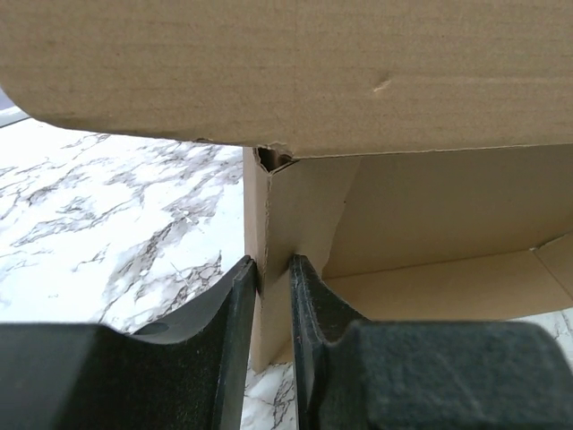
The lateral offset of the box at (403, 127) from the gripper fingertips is 3.5 centimetres right.
